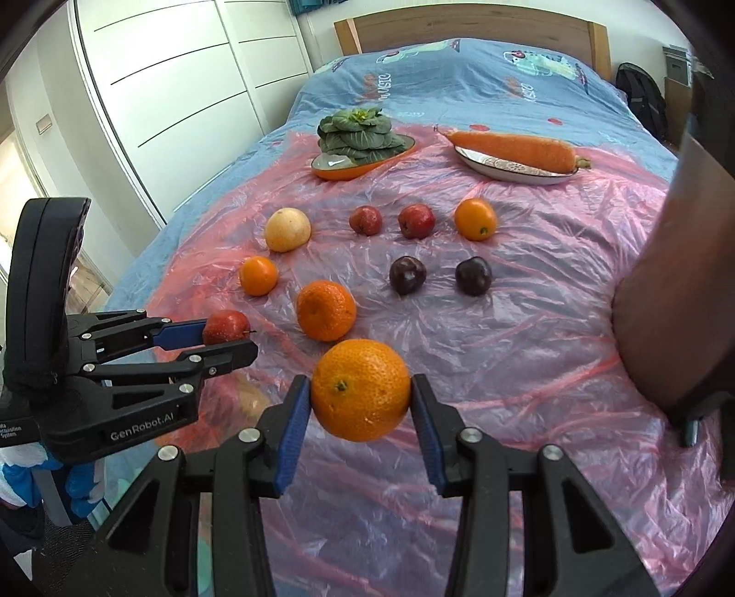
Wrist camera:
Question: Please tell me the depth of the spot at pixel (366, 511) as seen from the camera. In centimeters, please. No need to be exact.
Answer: 12 cm

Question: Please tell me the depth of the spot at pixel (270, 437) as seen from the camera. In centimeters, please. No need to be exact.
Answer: 8 cm

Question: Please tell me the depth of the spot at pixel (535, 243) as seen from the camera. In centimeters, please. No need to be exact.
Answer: 21 cm

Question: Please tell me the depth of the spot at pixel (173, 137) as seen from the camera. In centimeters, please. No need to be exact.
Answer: 74 cm

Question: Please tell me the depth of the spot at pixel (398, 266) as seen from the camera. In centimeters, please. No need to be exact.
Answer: 21 cm

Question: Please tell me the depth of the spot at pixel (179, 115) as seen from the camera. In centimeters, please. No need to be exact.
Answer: 73 cm

